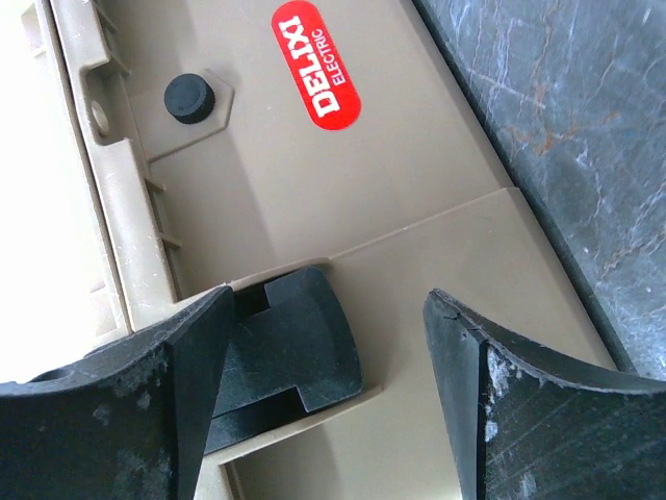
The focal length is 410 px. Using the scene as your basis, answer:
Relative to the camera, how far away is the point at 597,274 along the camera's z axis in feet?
0.51

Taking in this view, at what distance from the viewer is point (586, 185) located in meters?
0.14

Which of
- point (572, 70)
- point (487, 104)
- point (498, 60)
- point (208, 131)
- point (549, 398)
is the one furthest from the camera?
point (208, 131)

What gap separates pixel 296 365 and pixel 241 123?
0.420 feet

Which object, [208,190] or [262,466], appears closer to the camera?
[262,466]

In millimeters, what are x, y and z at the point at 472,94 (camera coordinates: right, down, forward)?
(70, -77, 200)

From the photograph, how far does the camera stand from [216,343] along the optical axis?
5.29 inches

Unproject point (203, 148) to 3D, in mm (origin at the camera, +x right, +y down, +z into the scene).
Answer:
(-66, -54, 211)

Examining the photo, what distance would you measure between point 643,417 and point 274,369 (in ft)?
0.39

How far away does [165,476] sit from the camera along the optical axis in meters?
0.09

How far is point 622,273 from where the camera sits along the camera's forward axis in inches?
5.55

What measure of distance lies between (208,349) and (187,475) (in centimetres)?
3.4

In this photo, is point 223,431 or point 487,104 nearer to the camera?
point 223,431

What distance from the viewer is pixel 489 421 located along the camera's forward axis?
0.09 metres

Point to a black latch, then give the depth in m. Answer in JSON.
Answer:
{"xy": [297, 348], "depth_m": 0.151}

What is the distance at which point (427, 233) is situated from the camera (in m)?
0.19

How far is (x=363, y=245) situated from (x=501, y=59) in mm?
96

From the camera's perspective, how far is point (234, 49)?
8.81 inches
